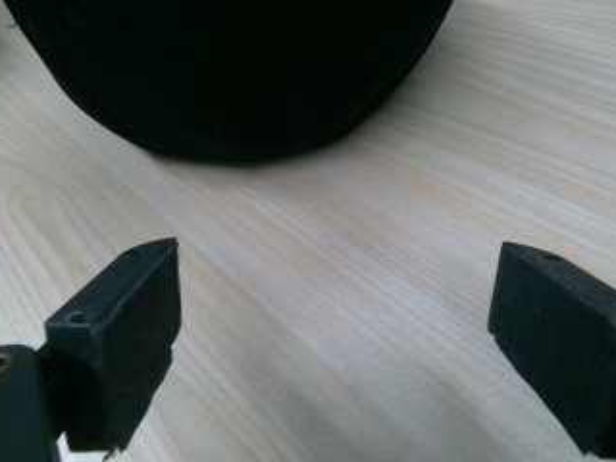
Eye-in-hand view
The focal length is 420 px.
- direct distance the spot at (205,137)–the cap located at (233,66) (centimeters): 3.5
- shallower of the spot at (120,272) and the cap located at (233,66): spot at (120,272)
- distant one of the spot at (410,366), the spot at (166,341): spot at (410,366)
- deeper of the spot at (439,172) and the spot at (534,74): spot at (534,74)
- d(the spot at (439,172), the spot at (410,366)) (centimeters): 8.1
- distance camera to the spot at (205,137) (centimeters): 16.2
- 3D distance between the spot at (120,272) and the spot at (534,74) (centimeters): 20.5
